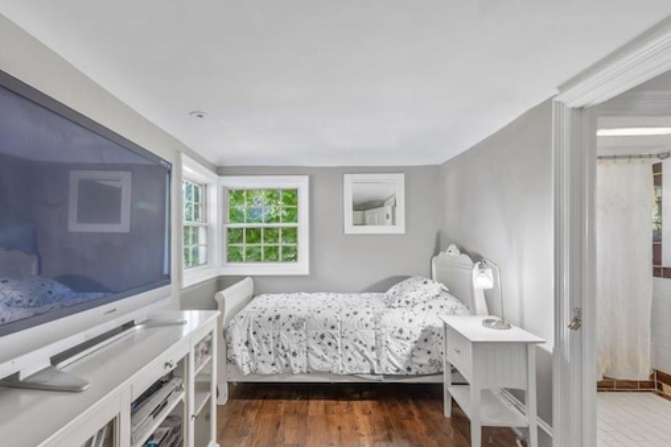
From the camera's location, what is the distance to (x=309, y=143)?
3470 millimetres

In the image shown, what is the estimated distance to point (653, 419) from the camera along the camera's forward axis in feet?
9.40

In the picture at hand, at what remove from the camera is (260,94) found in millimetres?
2235

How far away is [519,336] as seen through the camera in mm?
2334

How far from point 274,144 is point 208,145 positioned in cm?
62

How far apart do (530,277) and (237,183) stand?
326cm

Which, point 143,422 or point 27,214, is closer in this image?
point 27,214

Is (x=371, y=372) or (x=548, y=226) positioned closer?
(x=548, y=226)

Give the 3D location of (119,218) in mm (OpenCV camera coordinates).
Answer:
(-950, -22, 1581)

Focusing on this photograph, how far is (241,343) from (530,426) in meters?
2.10

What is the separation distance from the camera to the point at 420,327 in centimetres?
304

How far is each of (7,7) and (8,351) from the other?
122 centimetres

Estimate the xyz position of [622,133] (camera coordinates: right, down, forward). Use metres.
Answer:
(2.38, -0.74, 3.36)

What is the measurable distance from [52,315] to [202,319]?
902 mm

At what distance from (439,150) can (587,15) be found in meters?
2.36

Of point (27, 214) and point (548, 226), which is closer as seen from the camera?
point (27, 214)

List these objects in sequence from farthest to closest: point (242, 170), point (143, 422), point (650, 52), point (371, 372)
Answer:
point (242, 170) → point (371, 372) → point (650, 52) → point (143, 422)

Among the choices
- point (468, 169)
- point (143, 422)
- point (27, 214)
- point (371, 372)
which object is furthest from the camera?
point (468, 169)

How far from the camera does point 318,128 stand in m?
2.99

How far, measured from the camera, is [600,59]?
6.38 ft

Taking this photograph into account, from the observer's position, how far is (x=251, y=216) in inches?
181

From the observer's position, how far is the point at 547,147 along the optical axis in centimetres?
241

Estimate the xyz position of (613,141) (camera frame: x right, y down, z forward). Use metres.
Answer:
(2.41, -0.70, 3.49)
